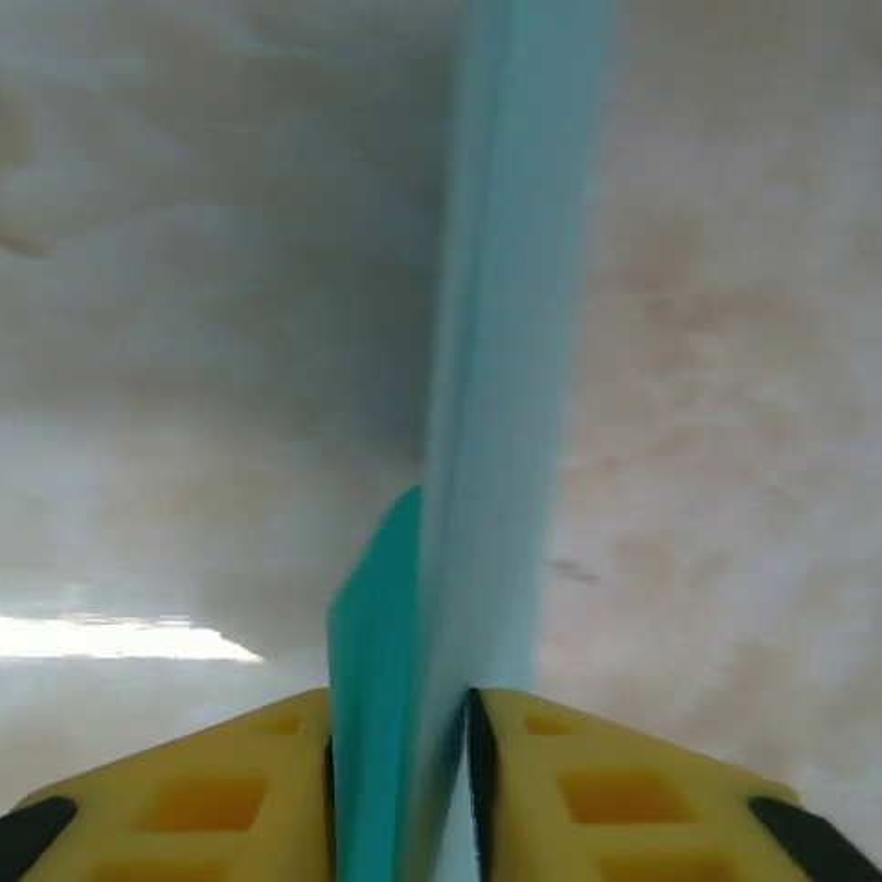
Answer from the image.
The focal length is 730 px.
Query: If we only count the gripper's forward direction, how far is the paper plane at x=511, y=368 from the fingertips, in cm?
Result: Approximately 8.3 cm.
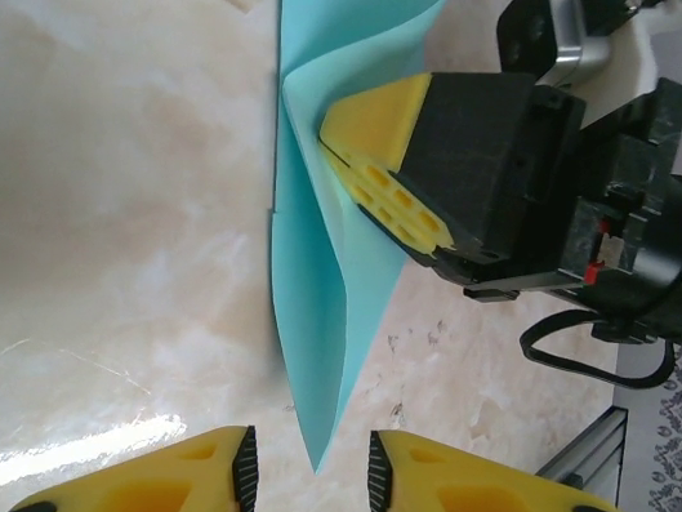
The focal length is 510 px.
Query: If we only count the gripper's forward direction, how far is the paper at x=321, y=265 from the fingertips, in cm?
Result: Approximately 11.0 cm.
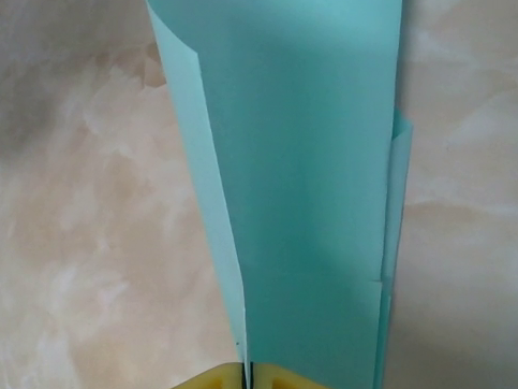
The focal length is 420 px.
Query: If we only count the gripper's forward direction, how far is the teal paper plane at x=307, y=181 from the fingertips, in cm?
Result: Approximately 4.0 cm.
